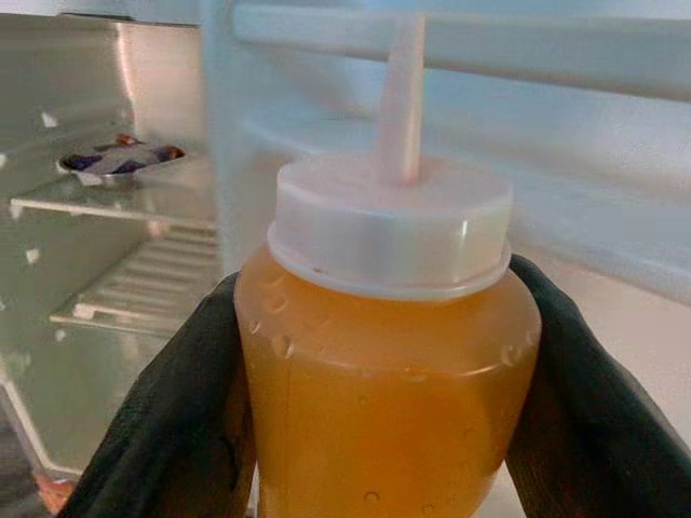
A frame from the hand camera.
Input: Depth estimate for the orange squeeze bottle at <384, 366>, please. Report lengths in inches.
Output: It's roughly 2.2 inches from the lens.
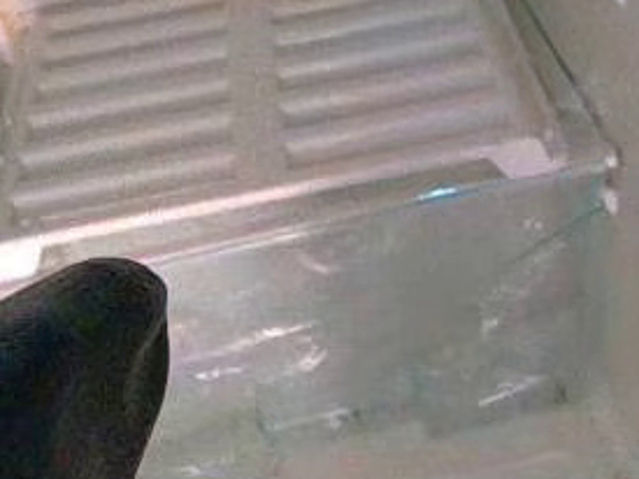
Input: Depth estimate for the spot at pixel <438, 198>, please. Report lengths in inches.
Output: It's roughly 18.7 inches from the lens.
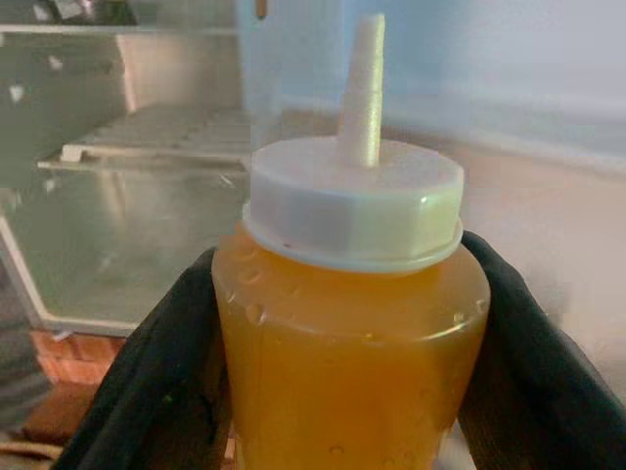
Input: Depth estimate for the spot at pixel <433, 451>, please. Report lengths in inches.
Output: It's roughly 2.8 inches from the lens.
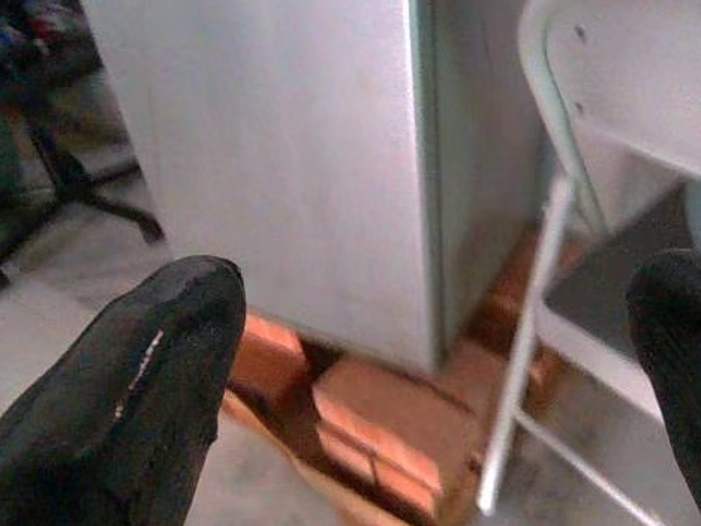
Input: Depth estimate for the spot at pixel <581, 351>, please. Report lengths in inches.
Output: It's roughly 22.1 inches from the lens.
